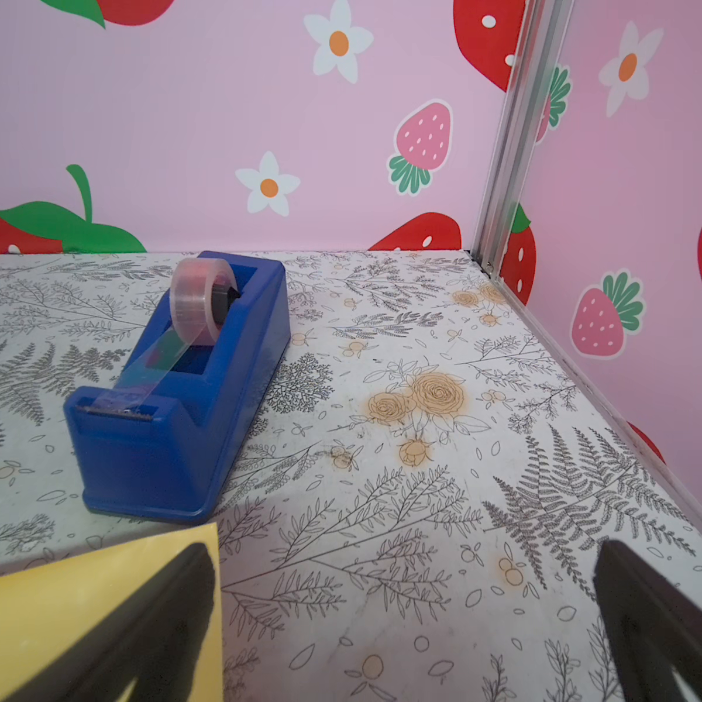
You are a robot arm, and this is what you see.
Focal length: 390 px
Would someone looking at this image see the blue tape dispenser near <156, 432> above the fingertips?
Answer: yes
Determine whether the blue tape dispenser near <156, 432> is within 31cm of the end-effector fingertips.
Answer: yes
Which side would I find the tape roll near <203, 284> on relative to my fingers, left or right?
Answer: left
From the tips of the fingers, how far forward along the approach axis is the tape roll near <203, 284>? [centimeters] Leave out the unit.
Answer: 14.7
